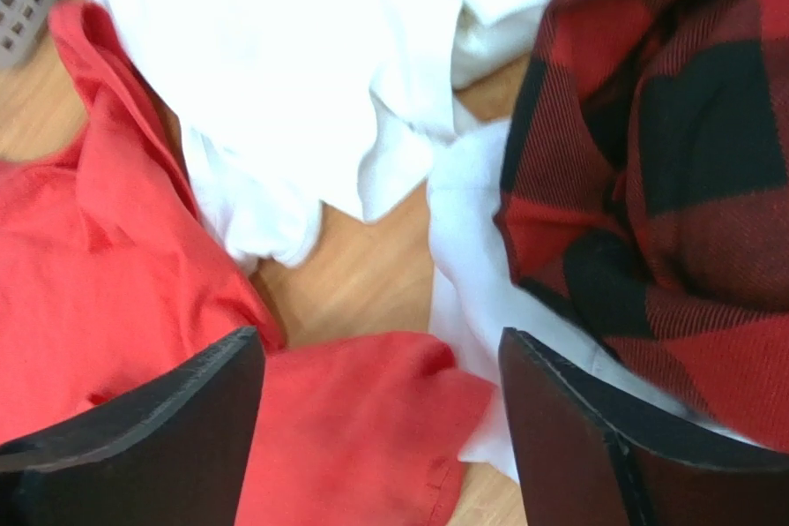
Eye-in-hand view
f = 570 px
<question>After a left-right mirror of this image, would the part of the red-and-black plaid shirt @ <755, 189> sit in the left or right half?</question>
<answer>Left.</answer>
<question>Is a small rightward camera yaw a good way to centre the red-and-black plaid shirt @ <755, 189>?</question>
<answer>Yes.</answer>
